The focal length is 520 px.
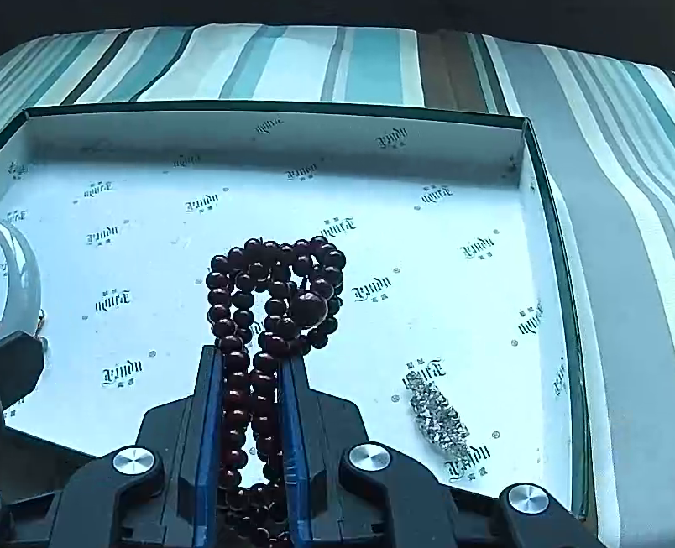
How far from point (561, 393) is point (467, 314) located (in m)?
0.06

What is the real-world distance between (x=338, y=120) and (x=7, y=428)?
22.9cm

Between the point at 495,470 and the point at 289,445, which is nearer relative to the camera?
the point at 289,445

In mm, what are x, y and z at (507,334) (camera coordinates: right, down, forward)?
(77, 28, 222)

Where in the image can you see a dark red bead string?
(273, 308)

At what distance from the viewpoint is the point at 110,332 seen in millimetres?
224

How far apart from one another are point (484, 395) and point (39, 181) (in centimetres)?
29.6

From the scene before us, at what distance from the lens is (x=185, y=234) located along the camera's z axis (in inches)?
10.40

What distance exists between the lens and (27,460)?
0.595ft

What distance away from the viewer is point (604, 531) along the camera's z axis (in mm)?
162

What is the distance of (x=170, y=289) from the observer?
241 mm

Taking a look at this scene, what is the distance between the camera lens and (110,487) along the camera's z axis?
0.224 ft

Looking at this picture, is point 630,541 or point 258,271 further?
point 630,541

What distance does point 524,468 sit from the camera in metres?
0.18

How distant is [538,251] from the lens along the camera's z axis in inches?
9.28

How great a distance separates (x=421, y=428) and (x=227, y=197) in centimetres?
16.5

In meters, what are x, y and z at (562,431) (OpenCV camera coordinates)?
(0.086, 0.059, 0.174)

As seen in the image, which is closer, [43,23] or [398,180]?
[398,180]
